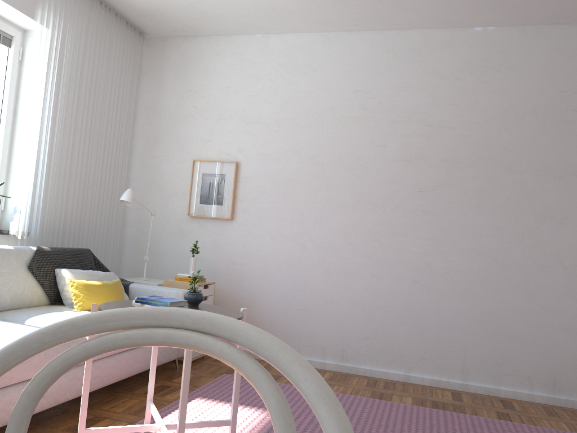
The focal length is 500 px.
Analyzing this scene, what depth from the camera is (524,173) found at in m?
3.89

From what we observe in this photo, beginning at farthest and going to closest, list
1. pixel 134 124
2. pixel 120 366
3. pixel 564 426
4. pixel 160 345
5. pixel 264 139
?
pixel 134 124, pixel 264 139, pixel 564 426, pixel 120 366, pixel 160 345

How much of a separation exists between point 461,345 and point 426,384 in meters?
0.42

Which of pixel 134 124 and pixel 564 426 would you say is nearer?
pixel 564 426

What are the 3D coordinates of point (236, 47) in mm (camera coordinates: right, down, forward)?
(-478, -1644, 4627)

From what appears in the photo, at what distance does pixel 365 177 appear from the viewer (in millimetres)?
4223

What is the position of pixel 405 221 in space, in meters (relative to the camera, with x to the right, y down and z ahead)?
(0.97, -0.03, 4.11)

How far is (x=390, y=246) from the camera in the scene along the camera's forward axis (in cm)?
413

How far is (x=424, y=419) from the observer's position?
3.07 m

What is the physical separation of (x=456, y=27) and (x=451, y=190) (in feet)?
4.41

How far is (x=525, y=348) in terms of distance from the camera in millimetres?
3806

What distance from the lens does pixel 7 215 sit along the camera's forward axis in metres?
3.71

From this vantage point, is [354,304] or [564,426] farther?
[354,304]

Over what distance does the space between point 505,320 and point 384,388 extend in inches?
42.5

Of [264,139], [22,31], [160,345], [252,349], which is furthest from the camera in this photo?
[264,139]

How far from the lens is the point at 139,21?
453 centimetres

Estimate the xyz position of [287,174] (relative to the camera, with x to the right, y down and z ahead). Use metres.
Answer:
(-0.01, -0.45, 4.42)

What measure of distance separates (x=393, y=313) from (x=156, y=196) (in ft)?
7.95

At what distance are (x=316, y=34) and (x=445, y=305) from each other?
2.58 m

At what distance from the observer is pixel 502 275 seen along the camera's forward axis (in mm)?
3887

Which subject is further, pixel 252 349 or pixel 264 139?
pixel 264 139

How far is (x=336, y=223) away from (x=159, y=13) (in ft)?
7.80

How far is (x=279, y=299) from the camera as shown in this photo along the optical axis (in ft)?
14.3
